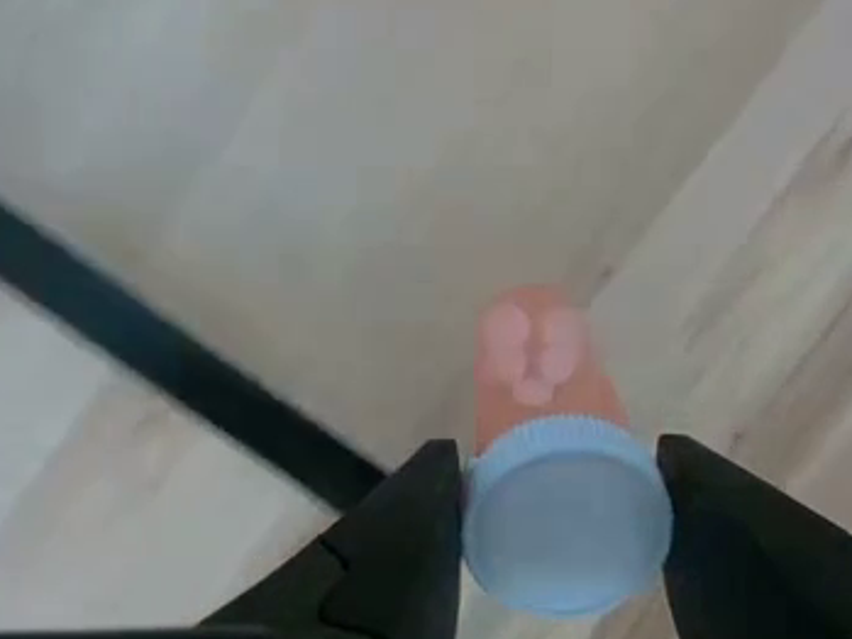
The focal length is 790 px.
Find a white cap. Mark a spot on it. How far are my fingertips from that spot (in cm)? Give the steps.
Where the fingertips would meet: pixel (554, 477), depth ≈ 11.0 cm
White cap: pixel (567, 518), depth ≈ 9.3 cm
Ahead = object depth − fingertip depth = 9.3 − 11.0 = -1.7 cm
Right of the fingertips ≈ 0.0 cm
Down from the fingertips ≈ 0.2 cm
Distance = √(ahead² + right² + down²) = √((-1.7)² + 0.0² + 0.2²) = 1.7 cm
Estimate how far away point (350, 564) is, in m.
0.070
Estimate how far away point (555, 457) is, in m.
0.092
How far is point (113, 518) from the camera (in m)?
0.321
